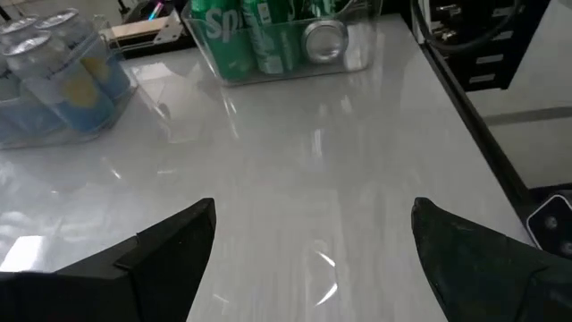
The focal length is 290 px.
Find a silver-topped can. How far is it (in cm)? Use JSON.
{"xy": [56, 79], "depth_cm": 34.9}
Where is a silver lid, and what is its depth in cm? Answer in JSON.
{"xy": [324, 39], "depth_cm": 36.3}
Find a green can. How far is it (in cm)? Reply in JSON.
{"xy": [217, 16], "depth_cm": 35.0}
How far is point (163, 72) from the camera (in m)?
0.501
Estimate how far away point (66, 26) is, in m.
0.368
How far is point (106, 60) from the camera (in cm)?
41.0
